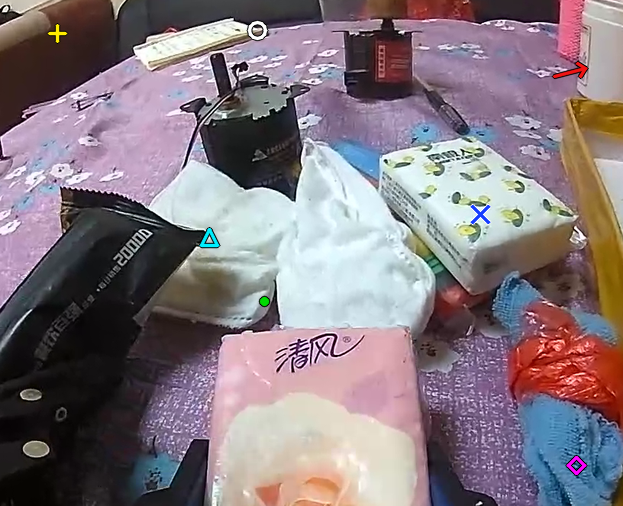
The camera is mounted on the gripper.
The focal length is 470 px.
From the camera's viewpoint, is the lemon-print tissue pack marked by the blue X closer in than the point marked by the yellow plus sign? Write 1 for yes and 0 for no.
1

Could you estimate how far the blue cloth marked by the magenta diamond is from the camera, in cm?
About 10.1 cm from the camera.

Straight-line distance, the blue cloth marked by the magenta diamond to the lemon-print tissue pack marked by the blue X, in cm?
I get 9.2 cm.

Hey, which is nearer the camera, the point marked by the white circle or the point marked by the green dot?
The point marked by the green dot is in front.

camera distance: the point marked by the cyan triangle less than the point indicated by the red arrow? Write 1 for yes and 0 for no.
1

